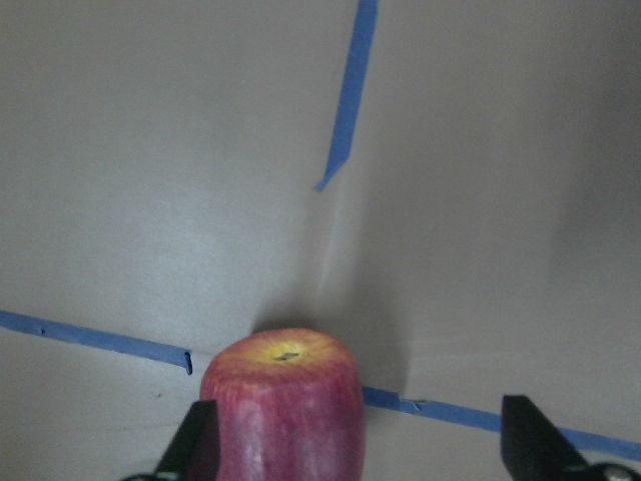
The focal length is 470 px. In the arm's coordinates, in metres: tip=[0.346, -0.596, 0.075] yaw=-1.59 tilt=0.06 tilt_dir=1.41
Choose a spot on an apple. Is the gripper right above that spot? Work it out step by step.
Apple: at (283, 386)
Going straight down, the gripper lands at: (355, 338)
Offset right in the picture ≈ -0.030 m
Offset up in the picture ≈ -0.005 m
Picture right, in the arm's axes = (cos(yaw), sin(yaw)) = (cos(-1.59), sin(-1.59)) = (-0.019, -1.000)
Picture up, in the arm's axes = (-sin(yaw), cos(yaw)) = (1.000, -0.019)
Move = offset right × picture right + offset up × picture up = -0.030 × (-0.019, -1.000) + (-0.005) × (1.000, -0.019) = (-0.004, 0.030) m
Target = tip + move = (0.346, -0.596) + (-0.004, 0.030) = (0.342, -0.566) m
Length of the move = √((-0.004)² + 0.030²) = 0.030 m
Lined up (within 0.02 m)? 0.030 ≥ 0.02, so no
